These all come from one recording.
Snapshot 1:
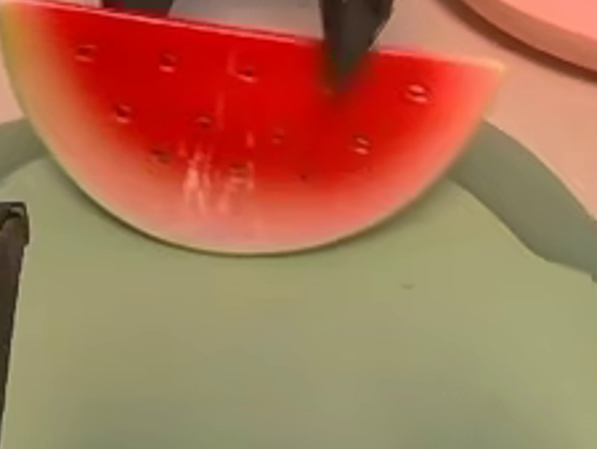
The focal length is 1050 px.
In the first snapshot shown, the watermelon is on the left.
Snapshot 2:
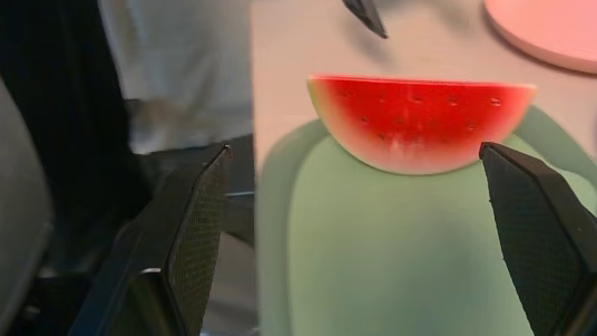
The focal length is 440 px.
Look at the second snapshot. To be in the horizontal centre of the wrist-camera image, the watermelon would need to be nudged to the left.
